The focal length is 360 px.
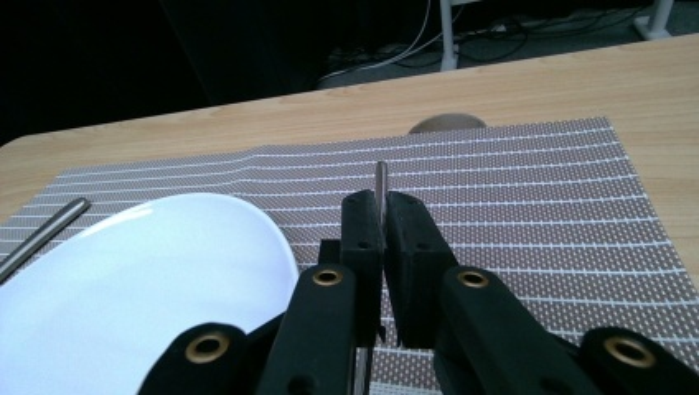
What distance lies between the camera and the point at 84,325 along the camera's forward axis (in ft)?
0.62

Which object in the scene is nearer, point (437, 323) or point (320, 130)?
point (437, 323)

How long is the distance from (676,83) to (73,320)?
0.36 meters

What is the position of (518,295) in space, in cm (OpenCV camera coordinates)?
(6.6, 3.8, 13.9)

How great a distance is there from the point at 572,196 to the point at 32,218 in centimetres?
38.8

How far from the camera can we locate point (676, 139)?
172mm

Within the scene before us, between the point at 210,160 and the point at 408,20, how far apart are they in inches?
66.29

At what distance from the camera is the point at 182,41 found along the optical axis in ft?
3.79

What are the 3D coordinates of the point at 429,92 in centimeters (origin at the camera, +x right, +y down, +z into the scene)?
(5.9, -7.7, 26.4)

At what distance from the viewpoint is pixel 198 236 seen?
20.7 cm

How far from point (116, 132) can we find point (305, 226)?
0.30 m

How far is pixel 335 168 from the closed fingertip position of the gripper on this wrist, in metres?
0.12

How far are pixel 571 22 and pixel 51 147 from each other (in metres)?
1.84

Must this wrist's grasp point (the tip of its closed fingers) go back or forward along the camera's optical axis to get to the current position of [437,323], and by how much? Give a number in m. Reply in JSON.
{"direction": "back", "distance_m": 0.037}

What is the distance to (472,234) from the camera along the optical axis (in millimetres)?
165

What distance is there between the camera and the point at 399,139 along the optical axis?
232 millimetres

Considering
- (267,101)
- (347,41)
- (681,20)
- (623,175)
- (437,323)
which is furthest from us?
(347,41)

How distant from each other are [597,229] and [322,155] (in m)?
0.16

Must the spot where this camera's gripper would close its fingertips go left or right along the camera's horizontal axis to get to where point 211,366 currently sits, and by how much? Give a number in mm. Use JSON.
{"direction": "left", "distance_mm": 29}

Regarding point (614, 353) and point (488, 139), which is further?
point (488, 139)

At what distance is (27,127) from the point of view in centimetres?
105.2

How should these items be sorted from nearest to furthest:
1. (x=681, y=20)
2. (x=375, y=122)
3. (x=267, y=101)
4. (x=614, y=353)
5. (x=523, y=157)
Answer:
(x=614, y=353)
(x=523, y=157)
(x=375, y=122)
(x=267, y=101)
(x=681, y=20)

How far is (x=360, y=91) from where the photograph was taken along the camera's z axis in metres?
0.29

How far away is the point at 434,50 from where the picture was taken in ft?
5.49

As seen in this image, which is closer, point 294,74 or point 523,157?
point 523,157

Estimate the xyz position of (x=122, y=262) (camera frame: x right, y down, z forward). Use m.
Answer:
(-0.135, 0.039, 0.213)

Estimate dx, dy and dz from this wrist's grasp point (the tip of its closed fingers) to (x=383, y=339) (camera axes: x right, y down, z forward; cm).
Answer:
(0.4, 4.8, 2.3)
